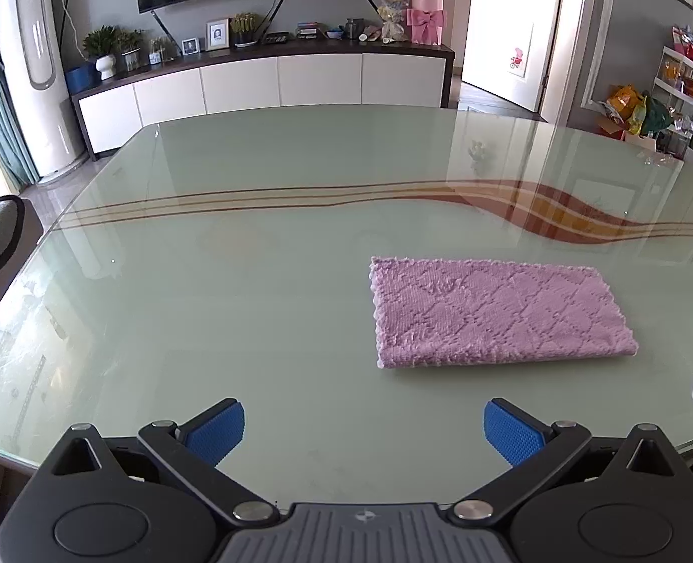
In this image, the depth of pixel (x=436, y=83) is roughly 1524 millimeters.
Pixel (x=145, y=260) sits 337 millimeters from the camera.
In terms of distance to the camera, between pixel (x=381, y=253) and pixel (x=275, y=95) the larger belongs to pixel (x=275, y=95).
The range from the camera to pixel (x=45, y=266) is 341 millimeters.
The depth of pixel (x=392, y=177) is 437 millimeters.
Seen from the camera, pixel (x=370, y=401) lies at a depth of 231 millimeters.
